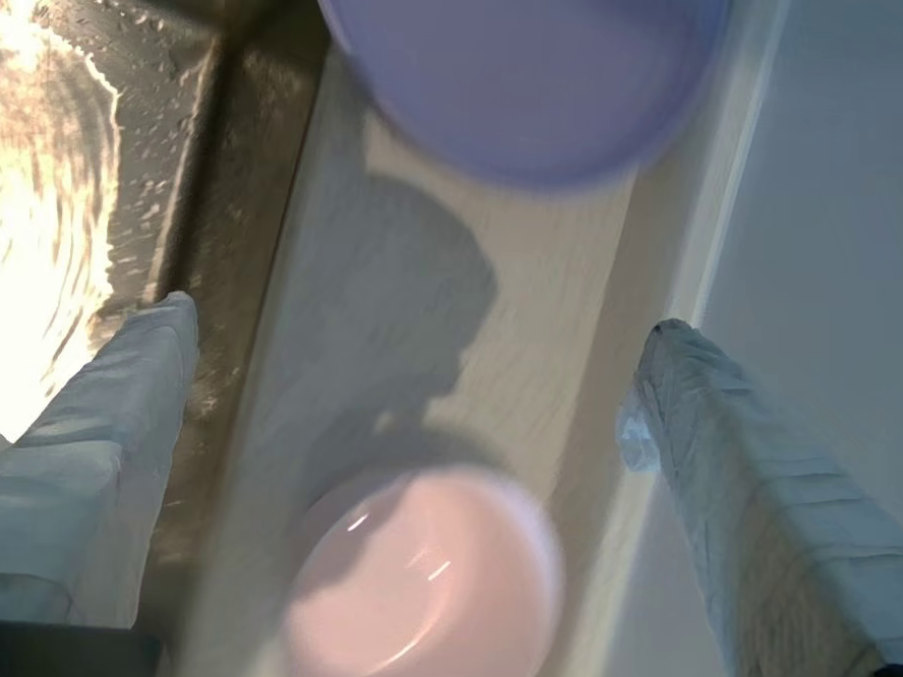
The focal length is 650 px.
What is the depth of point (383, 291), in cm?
29.5
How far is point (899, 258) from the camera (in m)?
0.227
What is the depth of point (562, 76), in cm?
29.1
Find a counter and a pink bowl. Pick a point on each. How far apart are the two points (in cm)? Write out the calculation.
Counter: at (518, 306), depth ≈ 31.7 cm
Pink bowl: at (422, 585), depth ≈ 31.5 cm
Offset across the image ≈ 14.3 cm
Depth offset = 31.7 - 31.5 = 0.2 cm
Total distance = √(offset across the image² + depth offset²) = √(14.3² + 0.2²) = 14.3 cm
